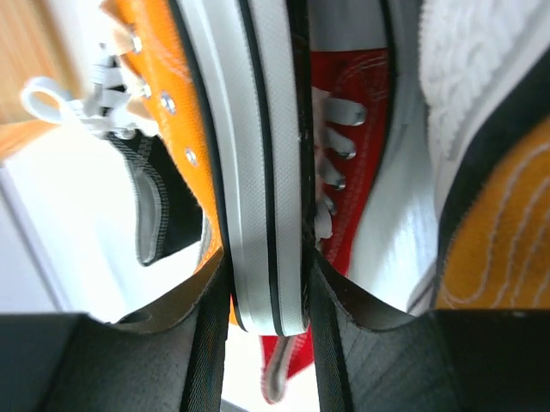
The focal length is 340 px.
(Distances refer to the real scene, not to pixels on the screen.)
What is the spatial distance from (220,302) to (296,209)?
0.129 feet

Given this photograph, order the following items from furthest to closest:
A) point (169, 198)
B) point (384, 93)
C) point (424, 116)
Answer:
point (169, 198)
point (424, 116)
point (384, 93)

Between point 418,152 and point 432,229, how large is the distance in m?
0.045

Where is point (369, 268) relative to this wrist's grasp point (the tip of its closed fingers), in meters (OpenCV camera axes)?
(0.066, 0.020, 0.072)

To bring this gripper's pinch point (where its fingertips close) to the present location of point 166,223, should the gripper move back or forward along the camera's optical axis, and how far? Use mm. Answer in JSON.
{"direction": "forward", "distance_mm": 82}

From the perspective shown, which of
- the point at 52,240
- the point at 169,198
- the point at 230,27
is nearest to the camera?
the point at 230,27

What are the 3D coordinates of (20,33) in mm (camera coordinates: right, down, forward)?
(-234, -161, 308)

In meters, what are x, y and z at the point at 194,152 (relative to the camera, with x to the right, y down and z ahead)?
(-0.027, -0.019, 0.117)

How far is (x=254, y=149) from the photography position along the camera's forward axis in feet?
0.338

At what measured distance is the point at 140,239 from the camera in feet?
0.797

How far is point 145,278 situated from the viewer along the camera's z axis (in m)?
0.421

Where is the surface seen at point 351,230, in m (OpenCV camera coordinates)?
(0.038, 0.011, 0.161)

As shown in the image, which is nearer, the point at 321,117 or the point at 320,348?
the point at 320,348

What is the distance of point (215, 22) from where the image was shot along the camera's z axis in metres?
0.088

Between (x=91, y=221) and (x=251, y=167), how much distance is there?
0.427m

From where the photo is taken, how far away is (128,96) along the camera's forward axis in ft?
0.614

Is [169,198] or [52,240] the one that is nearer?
[169,198]

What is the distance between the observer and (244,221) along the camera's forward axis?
0.115 meters

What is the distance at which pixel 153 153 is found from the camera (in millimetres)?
212

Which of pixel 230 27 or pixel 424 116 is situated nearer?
pixel 230 27

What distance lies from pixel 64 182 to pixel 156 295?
20.9 centimetres

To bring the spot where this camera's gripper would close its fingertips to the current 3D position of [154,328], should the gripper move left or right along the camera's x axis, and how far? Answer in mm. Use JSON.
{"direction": "left", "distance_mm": 21}

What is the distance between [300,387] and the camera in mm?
311

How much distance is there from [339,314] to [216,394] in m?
0.049

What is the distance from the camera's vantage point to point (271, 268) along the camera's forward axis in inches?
4.85

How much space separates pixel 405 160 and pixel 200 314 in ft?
0.479

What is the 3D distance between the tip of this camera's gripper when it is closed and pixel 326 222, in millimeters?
31
